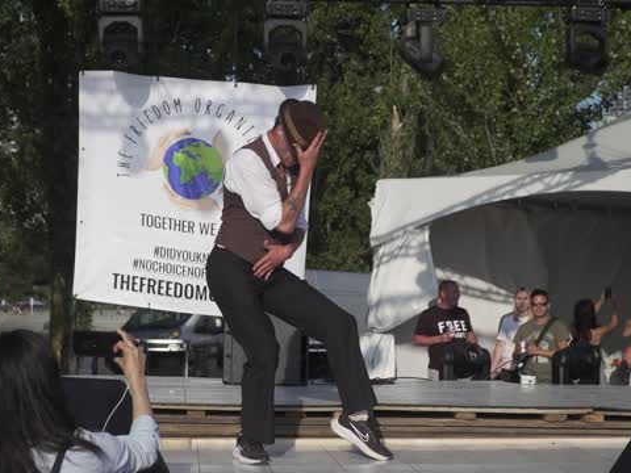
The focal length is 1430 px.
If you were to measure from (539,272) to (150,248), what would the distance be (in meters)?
5.31

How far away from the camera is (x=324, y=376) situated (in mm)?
17485

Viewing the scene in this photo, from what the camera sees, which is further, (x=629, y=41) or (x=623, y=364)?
(x=629, y=41)

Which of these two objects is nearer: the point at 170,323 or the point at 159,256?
the point at 159,256

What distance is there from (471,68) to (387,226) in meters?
14.0

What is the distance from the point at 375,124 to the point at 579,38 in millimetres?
17281

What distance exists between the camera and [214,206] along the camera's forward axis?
10.6 meters

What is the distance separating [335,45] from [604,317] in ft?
63.8

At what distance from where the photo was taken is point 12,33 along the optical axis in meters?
19.5

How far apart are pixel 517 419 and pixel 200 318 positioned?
42.7 feet

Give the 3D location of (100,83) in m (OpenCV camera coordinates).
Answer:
(-1.62, -1.16, 10.75)

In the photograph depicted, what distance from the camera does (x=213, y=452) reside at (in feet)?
25.1

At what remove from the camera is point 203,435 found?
7.93 metres

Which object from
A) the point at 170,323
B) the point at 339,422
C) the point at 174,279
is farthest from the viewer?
the point at 170,323

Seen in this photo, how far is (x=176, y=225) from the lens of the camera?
1056cm

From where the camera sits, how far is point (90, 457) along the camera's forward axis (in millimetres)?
3528

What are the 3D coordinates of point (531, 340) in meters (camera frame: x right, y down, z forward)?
(1.78, 0.86, 11.77)

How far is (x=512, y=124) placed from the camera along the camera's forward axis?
26321 millimetres

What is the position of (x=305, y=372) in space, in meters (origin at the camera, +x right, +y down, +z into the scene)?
(-0.07, 0.93, 9.70)

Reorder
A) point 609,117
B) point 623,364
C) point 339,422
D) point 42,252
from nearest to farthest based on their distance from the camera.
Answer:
1. point 339,422
2. point 623,364
3. point 609,117
4. point 42,252

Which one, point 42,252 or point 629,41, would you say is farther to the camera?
point 42,252

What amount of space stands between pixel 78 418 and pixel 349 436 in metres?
2.48

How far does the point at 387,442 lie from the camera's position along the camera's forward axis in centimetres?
800
